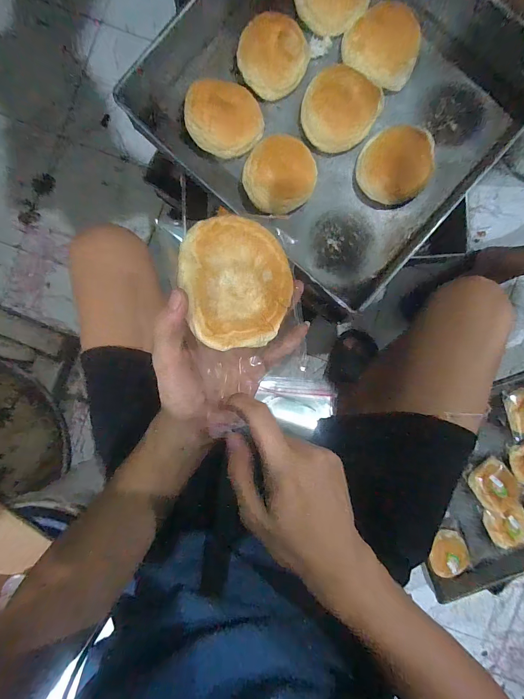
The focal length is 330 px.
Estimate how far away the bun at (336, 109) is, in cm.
42.5
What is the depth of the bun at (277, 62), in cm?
42.8
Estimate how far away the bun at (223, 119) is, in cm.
42.8
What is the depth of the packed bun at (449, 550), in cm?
73.5
